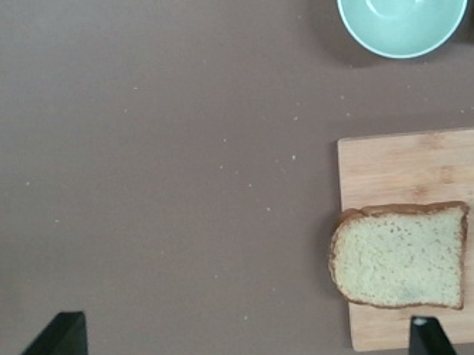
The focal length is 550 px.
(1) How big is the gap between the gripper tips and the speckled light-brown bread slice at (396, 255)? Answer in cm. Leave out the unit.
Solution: 42.7
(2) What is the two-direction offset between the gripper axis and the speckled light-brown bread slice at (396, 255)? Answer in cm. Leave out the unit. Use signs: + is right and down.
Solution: [12.6, 11.6]
